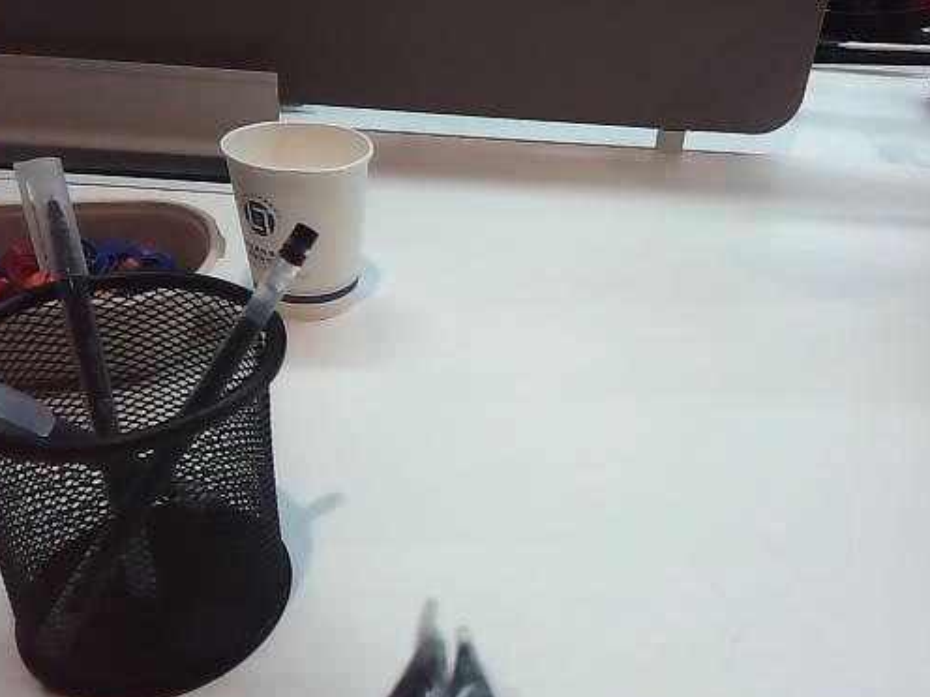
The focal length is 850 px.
Operator: How far ahead along the tool axis is the white paper cup at [317, 178] from the TCP (metres)? Number only.
Robot: 0.309
Operator: How far to the left or right of where the gripper is pointing is the white paper cup at [317, 178] (metres)? Number only. Count right as positive.
Robot: -0.095
Operator: Along the gripper's pointing direction, how far is the fingertip plane from the pen container at [154, 636] (metres)? Number only.
Robot: 0.098
Operator: Do I correct left or right to get aligned with the pen container at [154, 636]?
Robot: left
